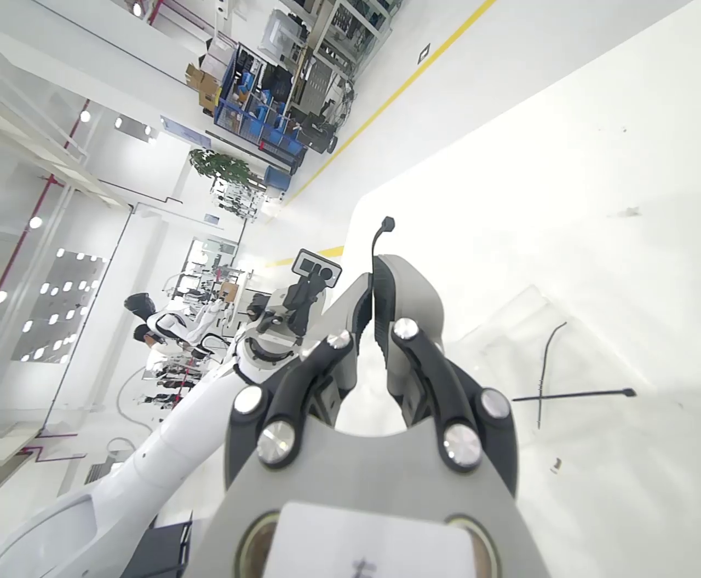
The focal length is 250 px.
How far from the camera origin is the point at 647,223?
183mm

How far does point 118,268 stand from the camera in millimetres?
4514

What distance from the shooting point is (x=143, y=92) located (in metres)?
3.69

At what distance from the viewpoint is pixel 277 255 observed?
13.851 feet

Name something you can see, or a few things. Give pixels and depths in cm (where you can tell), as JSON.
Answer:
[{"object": "zip tie", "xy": [384, 225]}, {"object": "tabletop", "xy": [602, 163], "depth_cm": 21.7}]

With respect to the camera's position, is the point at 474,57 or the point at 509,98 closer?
the point at 509,98

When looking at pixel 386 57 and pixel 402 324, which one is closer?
pixel 402 324

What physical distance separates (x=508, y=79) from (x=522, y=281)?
1.50 m

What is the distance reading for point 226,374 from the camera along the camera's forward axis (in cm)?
32.9

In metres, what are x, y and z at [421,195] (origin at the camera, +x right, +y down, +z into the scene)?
(0.087, -0.129, 0.423)

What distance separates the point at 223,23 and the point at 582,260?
6399 millimetres

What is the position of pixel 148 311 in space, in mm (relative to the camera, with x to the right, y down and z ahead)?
(-2039, 381, 2228)

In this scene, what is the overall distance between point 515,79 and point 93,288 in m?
6.64

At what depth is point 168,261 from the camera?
16.209 ft

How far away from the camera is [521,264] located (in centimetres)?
25.0

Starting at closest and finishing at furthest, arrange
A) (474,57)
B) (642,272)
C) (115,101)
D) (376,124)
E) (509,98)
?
(642,272)
(509,98)
(474,57)
(376,124)
(115,101)

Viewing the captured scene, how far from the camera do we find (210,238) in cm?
538.4

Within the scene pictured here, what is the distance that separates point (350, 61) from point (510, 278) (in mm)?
4352
